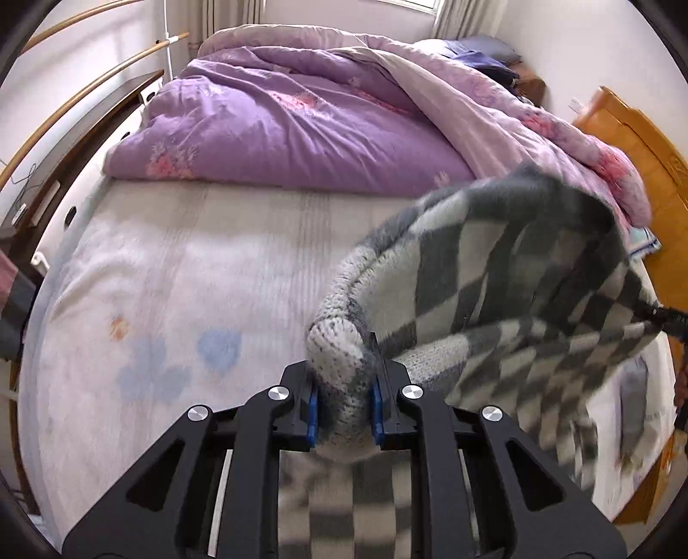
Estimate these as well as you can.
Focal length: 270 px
the surface at (413, 444) distance to camera ... 67mm
the surface at (260, 243) camera distance ... 325mm
closest to lens, the surface at (205, 146) or the surface at (139, 375) ... The surface at (139, 375)
